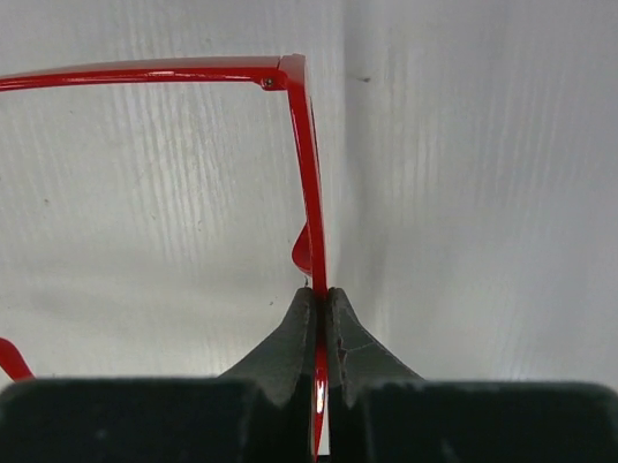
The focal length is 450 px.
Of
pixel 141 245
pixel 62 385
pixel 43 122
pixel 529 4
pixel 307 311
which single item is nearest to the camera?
pixel 62 385

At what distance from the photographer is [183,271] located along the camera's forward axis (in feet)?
0.686

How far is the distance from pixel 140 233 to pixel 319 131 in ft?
0.300

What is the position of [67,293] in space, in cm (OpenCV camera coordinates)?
(-11.5, 2.9, 21.7)

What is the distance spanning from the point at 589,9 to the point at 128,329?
23.8cm

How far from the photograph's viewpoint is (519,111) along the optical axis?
17.2 cm

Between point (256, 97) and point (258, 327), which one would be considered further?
point (258, 327)

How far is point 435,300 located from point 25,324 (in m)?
0.201

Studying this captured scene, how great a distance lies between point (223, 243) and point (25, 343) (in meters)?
0.121

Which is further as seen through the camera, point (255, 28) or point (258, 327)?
point (258, 327)

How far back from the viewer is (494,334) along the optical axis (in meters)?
0.216

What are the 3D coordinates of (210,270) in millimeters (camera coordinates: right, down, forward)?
(-45, 18, 208)

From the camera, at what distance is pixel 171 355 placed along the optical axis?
230 mm

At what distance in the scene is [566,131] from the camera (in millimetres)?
174

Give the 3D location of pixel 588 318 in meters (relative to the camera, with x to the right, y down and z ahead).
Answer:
(0.136, 0.042, 0.210)

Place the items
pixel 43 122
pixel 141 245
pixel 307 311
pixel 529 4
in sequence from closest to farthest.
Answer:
pixel 307 311 < pixel 529 4 < pixel 43 122 < pixel 141 245

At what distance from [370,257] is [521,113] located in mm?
85

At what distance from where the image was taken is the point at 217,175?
7.45 inches

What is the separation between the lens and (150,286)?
213 millimetres

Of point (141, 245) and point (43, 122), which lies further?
point (141, 245)

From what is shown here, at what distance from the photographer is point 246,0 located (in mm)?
162

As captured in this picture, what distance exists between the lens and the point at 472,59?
0.543 feet
